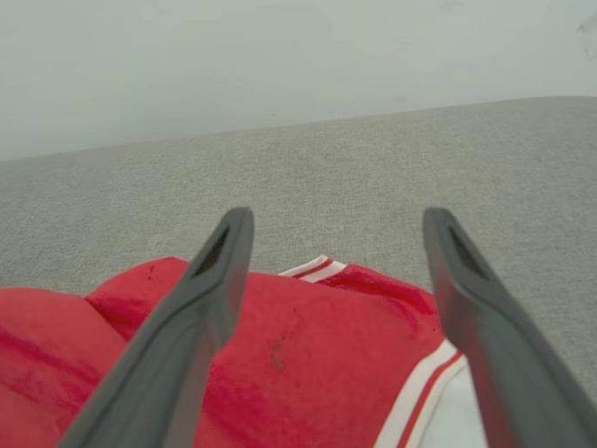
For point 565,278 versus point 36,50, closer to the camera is point 565,278.
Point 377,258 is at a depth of 11.2 inches.
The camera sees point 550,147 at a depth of 14.2 inches.
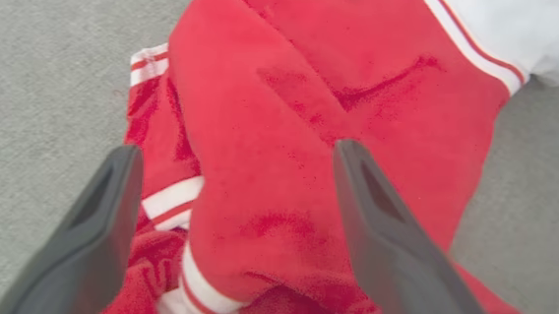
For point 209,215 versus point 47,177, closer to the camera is point 209,215.
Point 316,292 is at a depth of 6.4 inches.
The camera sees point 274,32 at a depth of 8.4 inches.
